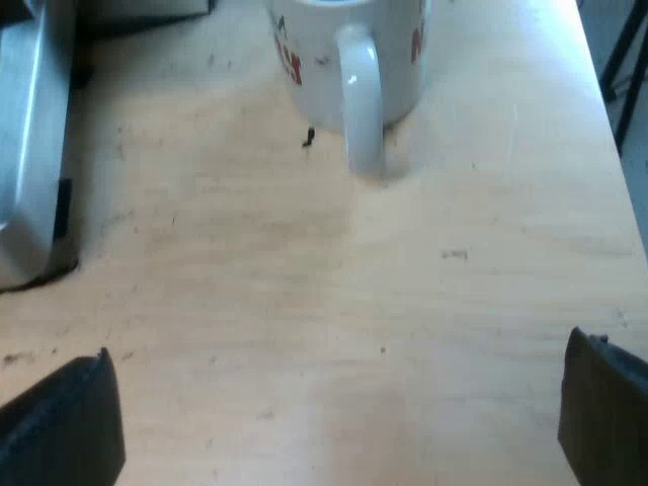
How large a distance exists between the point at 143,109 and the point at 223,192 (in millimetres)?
79

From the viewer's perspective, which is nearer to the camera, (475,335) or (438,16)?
(475,335)

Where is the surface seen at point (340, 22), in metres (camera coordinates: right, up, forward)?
(0.003, 0.100, 0.269)

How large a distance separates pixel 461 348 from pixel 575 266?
0.07 m

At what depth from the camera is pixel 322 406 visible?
0.29 meters

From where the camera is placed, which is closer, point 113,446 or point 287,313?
point 113,446

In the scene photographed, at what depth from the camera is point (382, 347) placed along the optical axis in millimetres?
303

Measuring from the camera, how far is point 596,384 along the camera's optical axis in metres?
0.10

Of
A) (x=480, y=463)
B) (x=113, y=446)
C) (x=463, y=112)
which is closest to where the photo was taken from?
(x=113, y=446)

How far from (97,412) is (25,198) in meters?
0.24

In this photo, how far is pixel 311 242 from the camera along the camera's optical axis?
32.9 centimetres

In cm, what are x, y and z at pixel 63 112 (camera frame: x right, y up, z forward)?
(-15.2, 8.0, 35.2)

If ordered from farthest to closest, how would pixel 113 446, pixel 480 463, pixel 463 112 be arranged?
pixel 463 112 → pixel 480 463 → pixel 113 446

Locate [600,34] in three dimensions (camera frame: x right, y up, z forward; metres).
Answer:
(0.545, 0.446, 1.269)

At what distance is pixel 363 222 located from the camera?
1.087 feet

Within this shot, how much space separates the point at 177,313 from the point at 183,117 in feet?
0.40

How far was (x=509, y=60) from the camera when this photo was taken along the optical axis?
1.188 feet

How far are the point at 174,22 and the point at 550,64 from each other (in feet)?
0.76

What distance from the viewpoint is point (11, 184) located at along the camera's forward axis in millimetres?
300

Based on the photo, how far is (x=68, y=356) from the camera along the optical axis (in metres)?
0.32

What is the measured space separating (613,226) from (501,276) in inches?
2.47

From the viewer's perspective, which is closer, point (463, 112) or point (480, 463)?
point (480, 463)

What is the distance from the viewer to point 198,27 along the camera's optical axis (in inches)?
15.56
